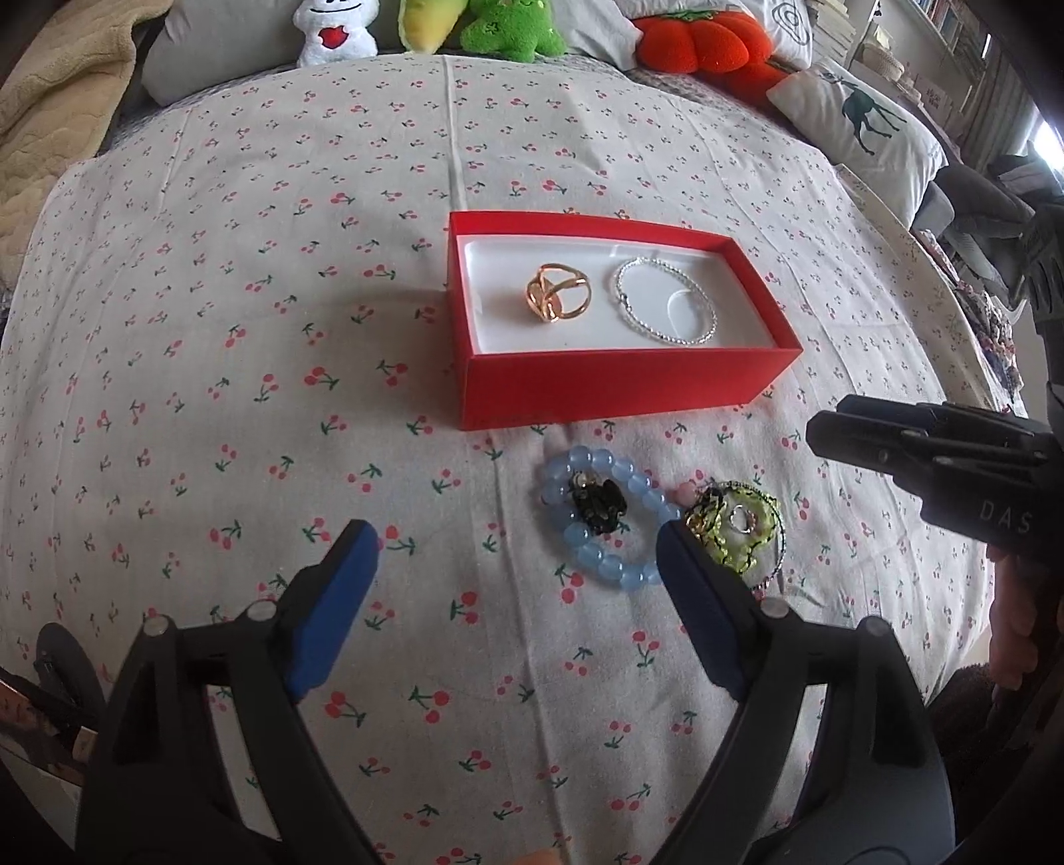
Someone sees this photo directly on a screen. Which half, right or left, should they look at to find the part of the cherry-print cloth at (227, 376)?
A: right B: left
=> B
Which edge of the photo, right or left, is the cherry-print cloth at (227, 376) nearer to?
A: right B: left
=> B
